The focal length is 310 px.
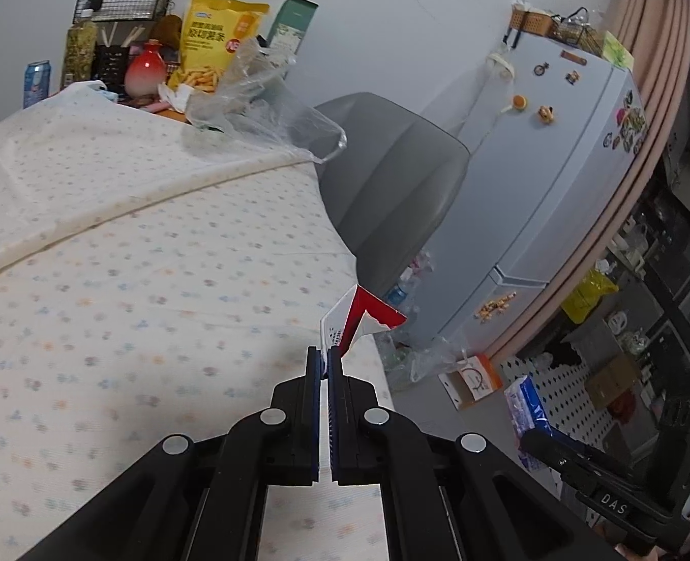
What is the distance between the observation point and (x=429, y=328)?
1.243 m

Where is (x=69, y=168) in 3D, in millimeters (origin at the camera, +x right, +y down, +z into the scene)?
(-358, -149, 270)

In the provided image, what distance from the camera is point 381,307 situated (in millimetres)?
166

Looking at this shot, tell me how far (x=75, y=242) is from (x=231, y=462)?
0.927 feet

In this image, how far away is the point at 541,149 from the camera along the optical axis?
80.7 centimetres

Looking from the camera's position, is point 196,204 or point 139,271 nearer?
point 139,271

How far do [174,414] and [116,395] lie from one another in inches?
1.65

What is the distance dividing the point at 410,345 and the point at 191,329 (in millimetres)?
1102

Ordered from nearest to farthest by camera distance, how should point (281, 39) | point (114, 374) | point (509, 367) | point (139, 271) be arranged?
point (114, 374), point (139, 271), point (281, 39), point (509, 367)

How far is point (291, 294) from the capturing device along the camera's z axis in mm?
291

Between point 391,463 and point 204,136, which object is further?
point 204,136

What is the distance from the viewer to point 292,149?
0.501m

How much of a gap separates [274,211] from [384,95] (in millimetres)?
847

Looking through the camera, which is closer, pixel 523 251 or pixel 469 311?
pixel 523 251

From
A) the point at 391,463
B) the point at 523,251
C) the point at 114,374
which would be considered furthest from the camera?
the point at 523,251

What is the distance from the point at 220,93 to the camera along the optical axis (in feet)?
1.087

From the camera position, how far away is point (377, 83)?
92.8 cm

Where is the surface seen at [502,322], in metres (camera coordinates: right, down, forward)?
(0.694, 0.183, 1.247)

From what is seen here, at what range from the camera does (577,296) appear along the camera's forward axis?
119.8 centimetres

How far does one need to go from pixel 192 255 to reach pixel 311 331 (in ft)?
0.440

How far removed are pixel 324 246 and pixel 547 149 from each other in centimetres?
88.9

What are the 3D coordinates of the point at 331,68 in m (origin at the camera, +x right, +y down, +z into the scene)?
(-0.030, -0.689, 0.849)

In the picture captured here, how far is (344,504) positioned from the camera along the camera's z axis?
168 mm
